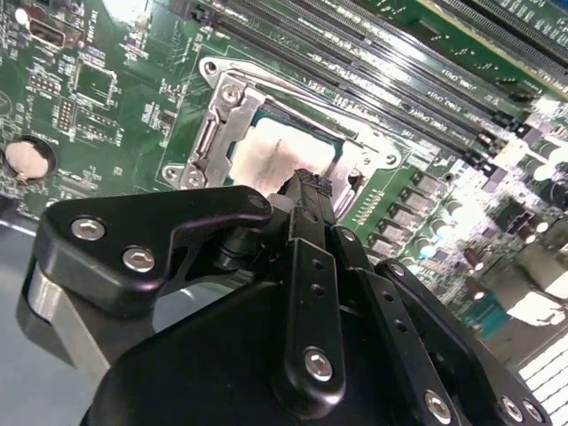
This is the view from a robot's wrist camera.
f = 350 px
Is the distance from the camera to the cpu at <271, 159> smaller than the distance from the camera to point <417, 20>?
No.
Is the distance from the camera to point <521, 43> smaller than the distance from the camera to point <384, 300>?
No.
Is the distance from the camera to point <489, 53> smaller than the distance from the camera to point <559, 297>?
Yes.
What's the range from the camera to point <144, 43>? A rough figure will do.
Approximately 149 mm.
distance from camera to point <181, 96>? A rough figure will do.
Approximately 159 mm.
